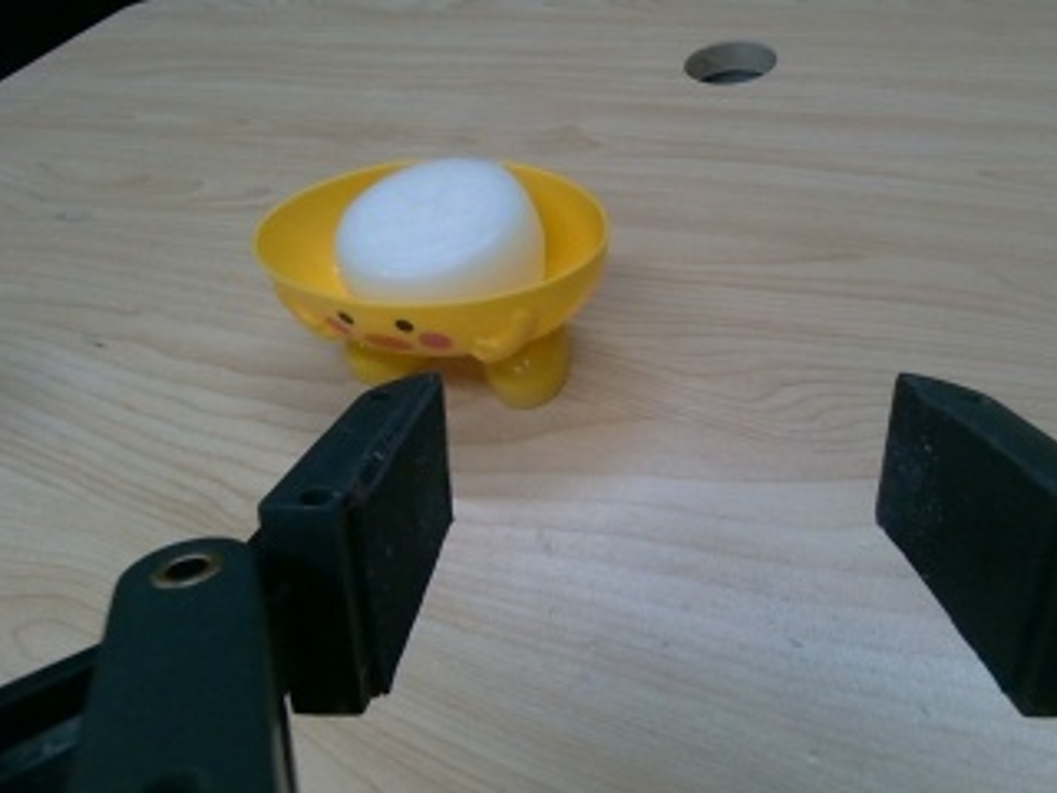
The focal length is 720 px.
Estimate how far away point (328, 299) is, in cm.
21.7
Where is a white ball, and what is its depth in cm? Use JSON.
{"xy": [440, 236], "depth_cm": 21.7}
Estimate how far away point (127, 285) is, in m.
0.34
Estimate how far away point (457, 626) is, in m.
0.20
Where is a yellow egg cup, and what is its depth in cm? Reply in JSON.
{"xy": [503, 328], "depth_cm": 21.6}
